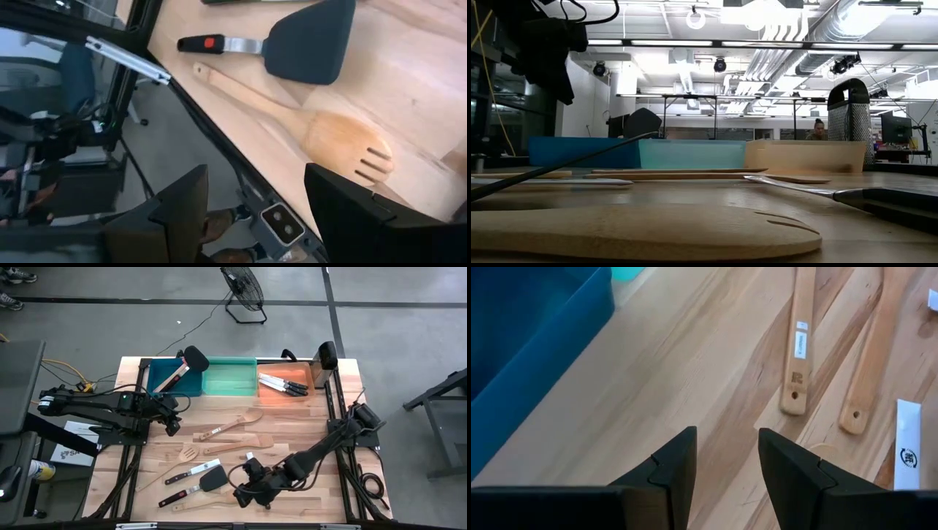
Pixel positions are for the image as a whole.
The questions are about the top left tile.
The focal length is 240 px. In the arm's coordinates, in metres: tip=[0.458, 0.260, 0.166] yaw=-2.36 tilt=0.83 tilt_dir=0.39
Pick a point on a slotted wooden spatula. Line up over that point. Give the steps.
Slotted wooden spatula: pixel (314, 128)
Spot straight below the gripper: (370, 142)
Error right in the image ~ -0.054 m
Error up in the image ~ 0.013 m
Image right, in the arm's axes = (cos(yaw), sin(yaw)) = (cos(-2.36), sin(-2.36)) = (-0.710, -0.704)
Image up, in the arm's axes = (-sin(yaw), cos(yaw)) = (0.704, -0.710)
Move = error right * image right + error up * image up = -0.054 * (-0.710, -0.704) + 0.013 * (0.704, -0.710) = (0.047, 0.029) m
New position = tip + move = (0.458, 0.260) + (0.047, 0.029) = (0.505, 0.289) m
Length of the move = sqrt(0.047**2 + 0.029**2) = 0.055 m
Lined up before moving (within 0.02 m)? 0.055 >= 0.02, so no
